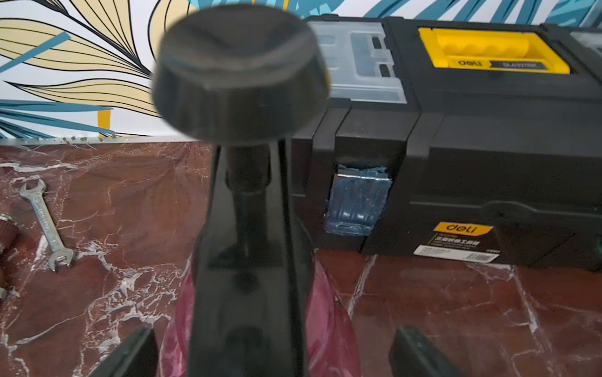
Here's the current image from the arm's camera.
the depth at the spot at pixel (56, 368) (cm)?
I'd say 27.5 cm.
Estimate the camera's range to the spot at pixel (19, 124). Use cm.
44.4 cm.
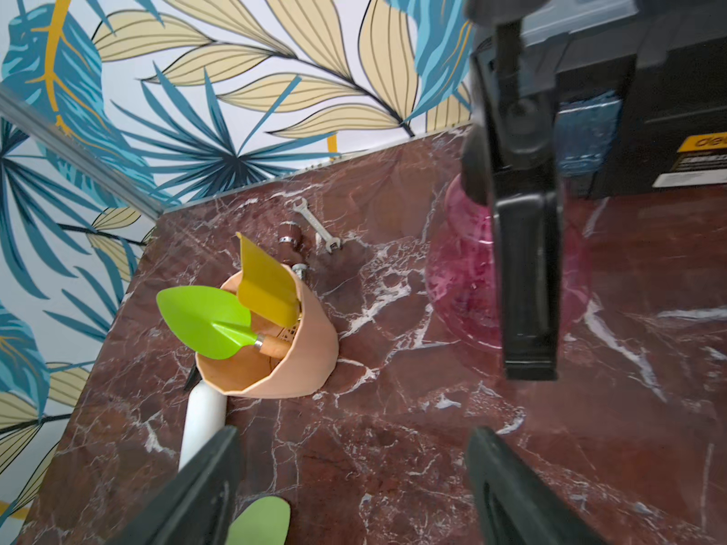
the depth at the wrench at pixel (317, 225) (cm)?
I'd say 51.7 cm.
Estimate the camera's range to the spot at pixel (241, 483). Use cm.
37.2 cm.
